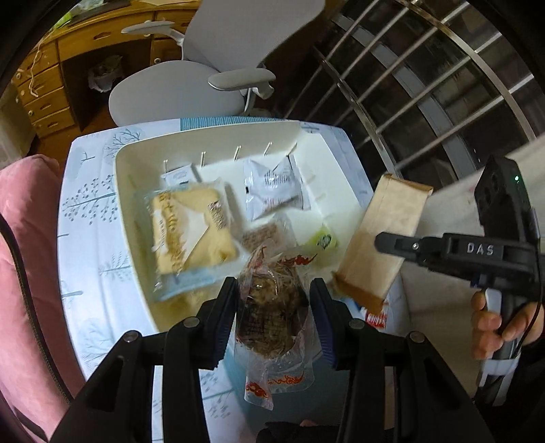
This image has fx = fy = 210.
Prompt: What's the camera's distance to the white tray located at (123, 191) in cm?
Response: 19.5 centimetres

Prompt: How far is the yellow pastry pack located at (187, 232) from the white pack located at (273, 191) in cm?
Response: 13.6 centimetres

Prompt: Report the depth value at the white pack located at (273, 191). Use cm.
Response: 30.1 centimetres

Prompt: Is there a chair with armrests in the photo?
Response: Yes, there is a chair with armrests near the top.

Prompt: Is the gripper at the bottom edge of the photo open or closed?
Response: Partly open, around a clear bag

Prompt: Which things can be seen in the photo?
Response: White tray, several packets, clear bag of brown food, grey chair, wooden drawers, pink furniture, metal rack, black handheld device, a hand

